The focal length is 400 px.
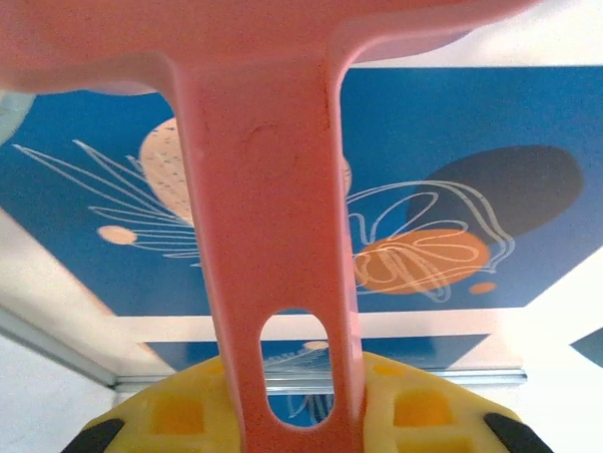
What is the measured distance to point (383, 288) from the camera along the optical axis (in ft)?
1.708

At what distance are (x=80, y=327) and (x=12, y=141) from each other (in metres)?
0.424

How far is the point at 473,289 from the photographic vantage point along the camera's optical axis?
532 mm

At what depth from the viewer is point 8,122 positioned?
10.55 inches

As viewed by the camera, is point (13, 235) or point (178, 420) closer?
point (178, 420)

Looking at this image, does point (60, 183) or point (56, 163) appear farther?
point (60, 183)

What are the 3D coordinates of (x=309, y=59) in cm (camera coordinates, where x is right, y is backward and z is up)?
(0.1, -6.4, 2.7)

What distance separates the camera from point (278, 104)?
65mm

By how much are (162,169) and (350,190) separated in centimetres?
15.8

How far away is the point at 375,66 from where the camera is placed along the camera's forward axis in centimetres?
24.6

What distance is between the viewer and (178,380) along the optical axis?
7.6 cm

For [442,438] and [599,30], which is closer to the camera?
[442,438]

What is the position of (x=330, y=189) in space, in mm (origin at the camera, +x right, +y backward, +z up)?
(5, -68, 6)

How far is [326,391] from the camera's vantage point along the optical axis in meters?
0.910

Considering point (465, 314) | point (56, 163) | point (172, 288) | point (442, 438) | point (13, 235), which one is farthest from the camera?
point (465, 314)

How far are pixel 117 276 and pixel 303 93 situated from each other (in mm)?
468

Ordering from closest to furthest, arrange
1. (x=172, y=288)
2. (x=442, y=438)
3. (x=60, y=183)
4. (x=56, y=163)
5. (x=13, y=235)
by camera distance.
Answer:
(x=442, y=438)
(x=56, y=163)
(x=60, y=183)
(x=13, y=235)
(x=172, y=288)

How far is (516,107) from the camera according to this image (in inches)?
10.84

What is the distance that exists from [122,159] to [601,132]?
366 mm

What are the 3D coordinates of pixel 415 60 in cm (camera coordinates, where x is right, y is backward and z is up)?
(7.0, -24.2, 10.2)

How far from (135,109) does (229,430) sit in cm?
25.0

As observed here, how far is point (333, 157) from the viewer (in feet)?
0.221

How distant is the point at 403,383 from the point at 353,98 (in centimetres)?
22.4
